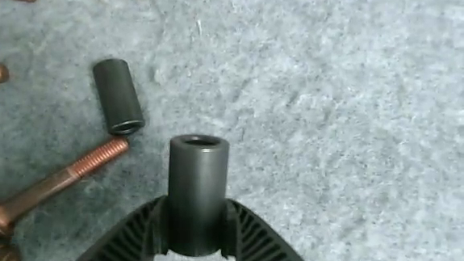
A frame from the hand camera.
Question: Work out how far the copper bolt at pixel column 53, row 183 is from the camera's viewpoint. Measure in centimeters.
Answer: Close to 17 cm.

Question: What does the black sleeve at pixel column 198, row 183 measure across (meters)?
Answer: Just about 0.02 m.

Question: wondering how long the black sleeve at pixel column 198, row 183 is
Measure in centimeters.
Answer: around 4 cm

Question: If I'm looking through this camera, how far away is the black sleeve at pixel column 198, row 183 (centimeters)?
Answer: Somewhere near 11 cm.

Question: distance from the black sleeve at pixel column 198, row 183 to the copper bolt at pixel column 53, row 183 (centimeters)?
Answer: 9 cm or so.

